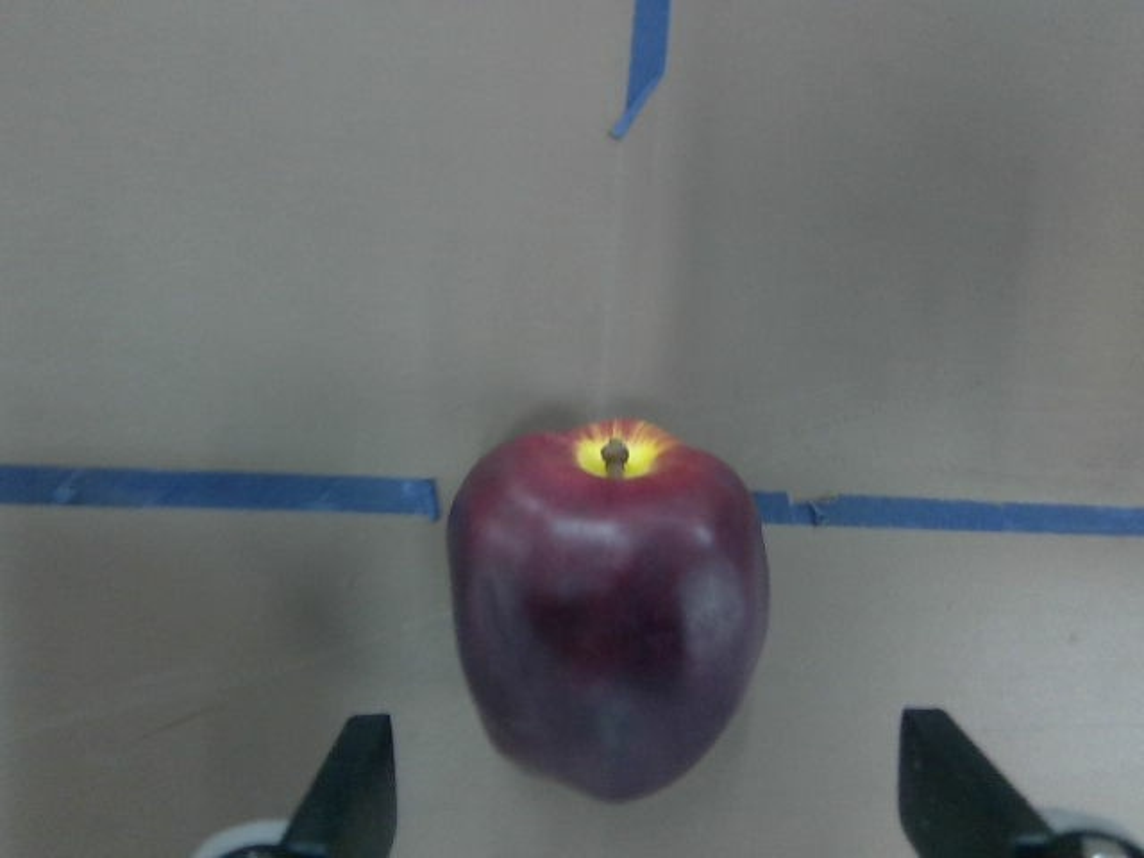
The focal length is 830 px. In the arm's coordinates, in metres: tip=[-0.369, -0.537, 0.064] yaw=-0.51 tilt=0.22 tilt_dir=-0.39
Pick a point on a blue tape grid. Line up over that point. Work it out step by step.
Blue tape grid: at (25, 483)
Going straight down, the gripper lands at: (623, 703)
Error right in the image: about -0.133 m
Error up in the image: about 0.045 m
Image right, in the arm's axes = (cos(yaw), sin(yaw)) = (cos(-0.51), sin(-0.51)) = (0.873, -0.488)
Image up, in the arm's axes = (-sin(yaw), cos(yaw)) = (0.488, 0.873)
Move = error right * image right + error up * image up = -0.133 * (0.873, -0.488) + 0.045 * (0.488, 0.873) = (-0.094, 0.104) m
New position = tip + move = (-0.369, -0.537) + (-0.094, 0.104) = (-0.463, -0.433) m
Distance to move = sqrt((-0.094)^2 + 0.104^2) = 0.140 m
Lined up already (within 0.02 m)? 0.140 >= 0.02, so no
